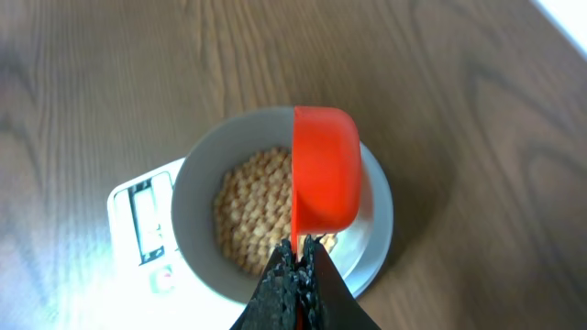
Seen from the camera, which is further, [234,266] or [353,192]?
[234,266]

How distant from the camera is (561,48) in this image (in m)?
0.29

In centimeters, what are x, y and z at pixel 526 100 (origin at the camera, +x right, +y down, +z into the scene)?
(21.8, -5.8, 27.2)

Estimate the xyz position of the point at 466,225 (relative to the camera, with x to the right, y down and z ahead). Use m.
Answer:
(0.142, 0.051, 0.239)

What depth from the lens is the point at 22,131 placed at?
0.30 meters

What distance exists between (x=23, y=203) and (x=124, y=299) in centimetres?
14.9

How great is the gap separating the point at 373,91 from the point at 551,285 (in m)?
0.21

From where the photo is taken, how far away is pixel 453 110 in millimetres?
274

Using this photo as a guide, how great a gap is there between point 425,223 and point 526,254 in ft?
0.25

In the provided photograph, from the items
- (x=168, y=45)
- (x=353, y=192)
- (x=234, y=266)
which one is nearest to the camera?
(x=353, y=192)

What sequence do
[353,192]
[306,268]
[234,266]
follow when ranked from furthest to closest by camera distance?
[234,266]
[353,192]
[306,268]

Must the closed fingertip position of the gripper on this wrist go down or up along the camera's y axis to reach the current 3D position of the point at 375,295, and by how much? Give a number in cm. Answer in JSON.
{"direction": "down", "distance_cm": 6.7}

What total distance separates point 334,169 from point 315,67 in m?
0.21

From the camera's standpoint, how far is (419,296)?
22.5cm

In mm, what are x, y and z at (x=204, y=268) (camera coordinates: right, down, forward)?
(-50, 61, 173)

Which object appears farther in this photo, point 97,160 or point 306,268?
point 97,160

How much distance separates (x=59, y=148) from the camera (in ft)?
0.96

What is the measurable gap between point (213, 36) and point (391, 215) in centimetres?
26.2

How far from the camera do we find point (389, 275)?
9.11 inches

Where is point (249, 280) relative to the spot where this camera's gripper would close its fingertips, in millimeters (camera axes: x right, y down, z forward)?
(-27, 40, 96)

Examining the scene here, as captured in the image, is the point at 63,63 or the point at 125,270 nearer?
the point at 125,270

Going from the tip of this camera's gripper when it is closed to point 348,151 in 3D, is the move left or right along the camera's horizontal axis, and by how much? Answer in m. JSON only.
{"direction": "right", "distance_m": 0.024}

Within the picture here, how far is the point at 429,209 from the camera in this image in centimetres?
24.6

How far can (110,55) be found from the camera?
1.076ft

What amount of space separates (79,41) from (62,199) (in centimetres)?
18.7

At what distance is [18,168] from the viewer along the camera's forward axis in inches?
11.40

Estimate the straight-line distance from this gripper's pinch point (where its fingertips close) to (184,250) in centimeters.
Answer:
9.7
